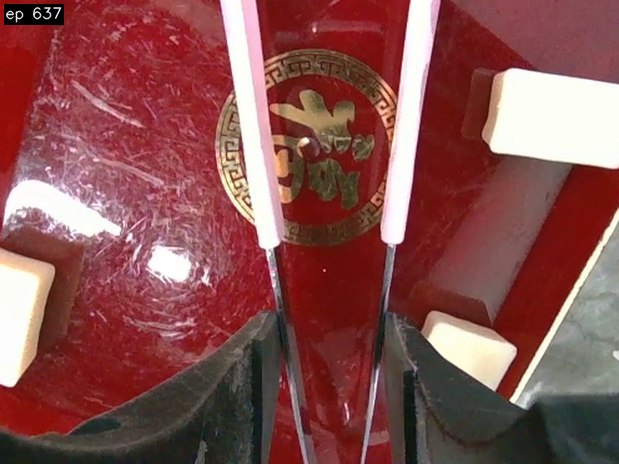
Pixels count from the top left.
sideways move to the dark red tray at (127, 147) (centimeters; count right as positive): -5.8
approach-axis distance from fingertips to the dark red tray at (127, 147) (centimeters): 3.9
